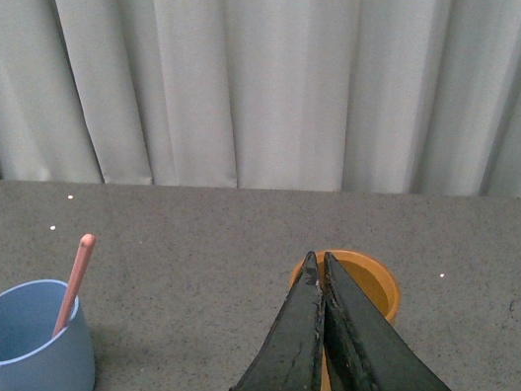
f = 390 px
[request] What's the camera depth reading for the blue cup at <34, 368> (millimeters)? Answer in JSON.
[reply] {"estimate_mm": 278}
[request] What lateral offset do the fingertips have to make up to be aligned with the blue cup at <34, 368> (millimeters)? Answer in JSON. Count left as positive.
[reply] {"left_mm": 181}
